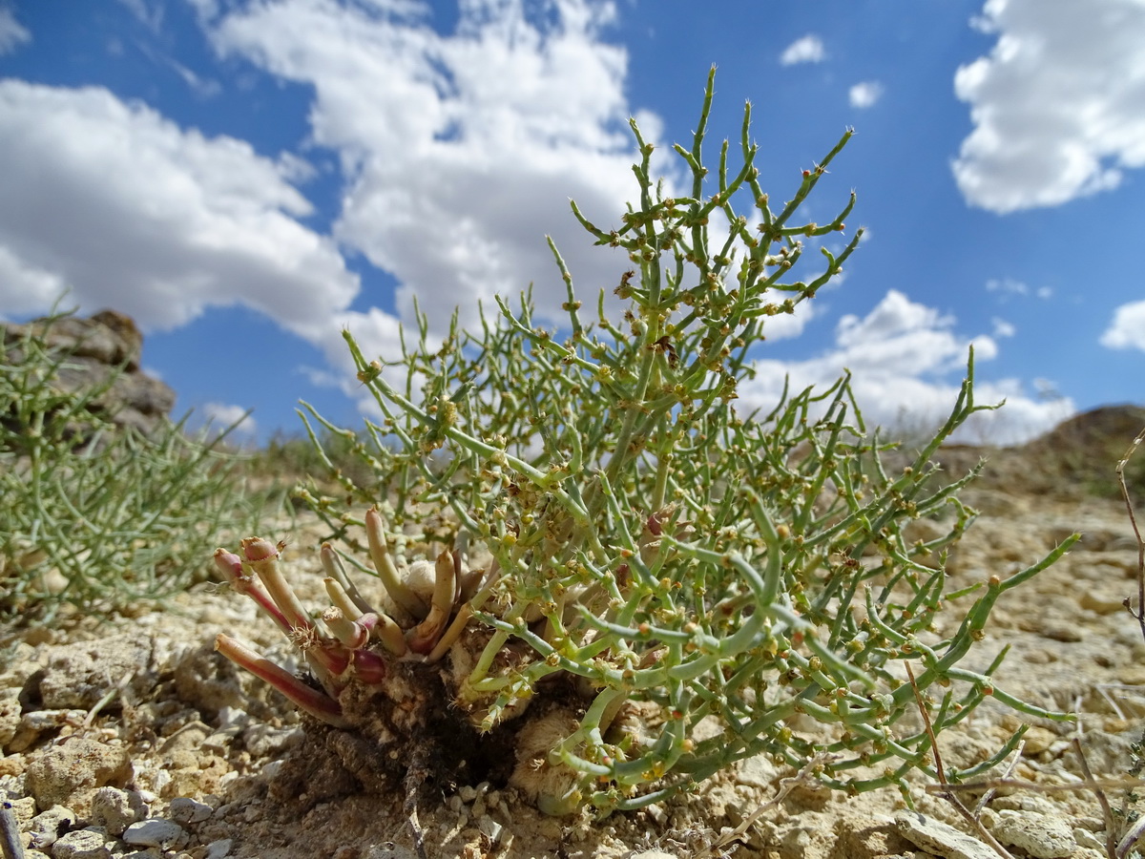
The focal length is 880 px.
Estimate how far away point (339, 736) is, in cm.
25.1
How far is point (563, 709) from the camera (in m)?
0.253
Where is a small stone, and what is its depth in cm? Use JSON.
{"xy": [93, 670], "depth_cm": 30.9}
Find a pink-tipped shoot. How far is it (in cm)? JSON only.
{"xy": [282, 681], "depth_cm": 24.8}
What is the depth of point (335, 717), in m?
0.256
